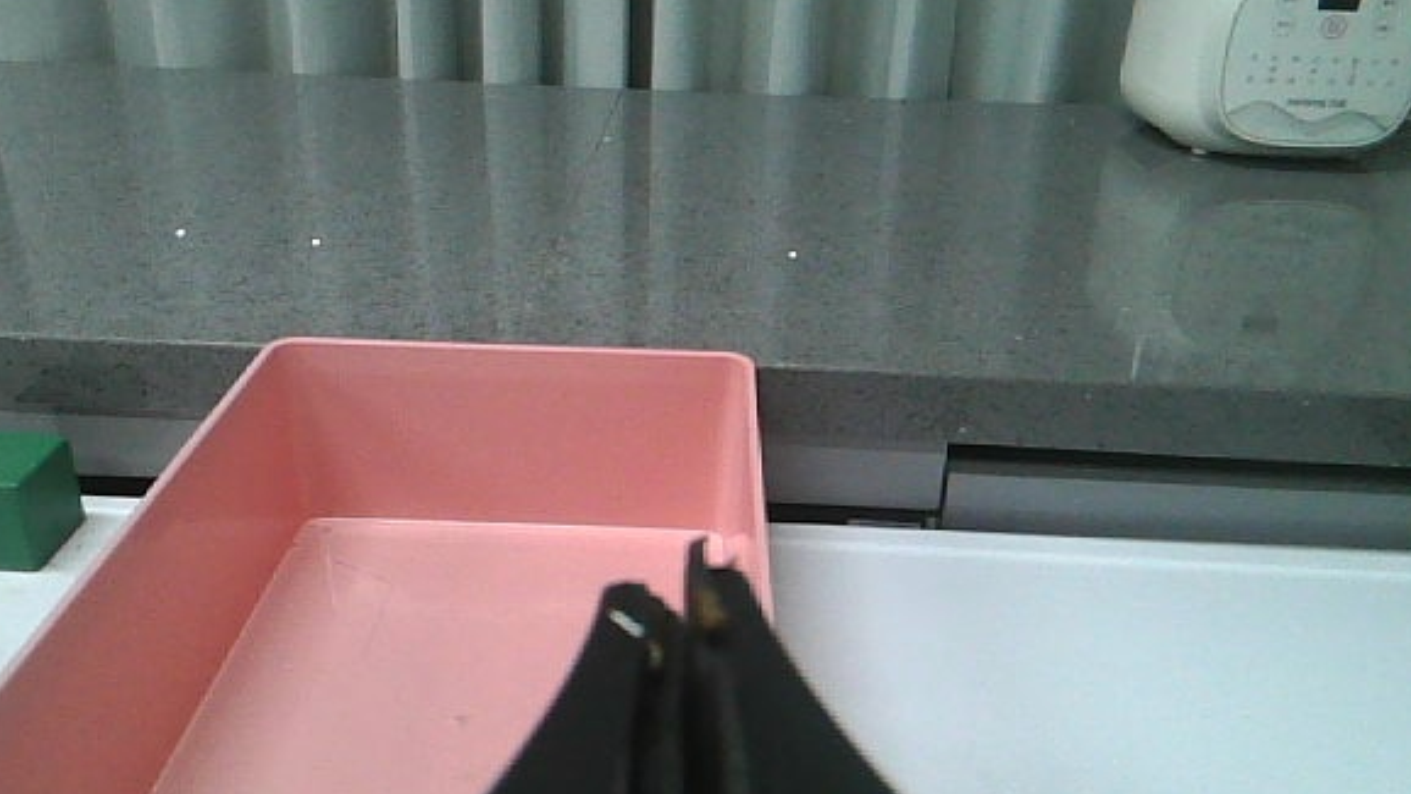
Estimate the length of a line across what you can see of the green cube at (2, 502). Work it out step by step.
Actual size ≈ 6.9 cm
Endpoints: (2, 431), (2, 570)
Size in pixels = 570 - 431 = 139 px
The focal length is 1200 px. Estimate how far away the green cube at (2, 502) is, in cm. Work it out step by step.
Distance from the camera = focal length · actual size / size in pixels = 1200 · 6.9 / 139 = 59.6 cm
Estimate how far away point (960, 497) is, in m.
0.645
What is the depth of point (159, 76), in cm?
114.9
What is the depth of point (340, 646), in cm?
53.4
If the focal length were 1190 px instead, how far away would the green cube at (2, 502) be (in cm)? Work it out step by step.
Distance from the camera = focal length · actual size / size in pixels = 1190 · 6.9 / 139 = 59.1 cm
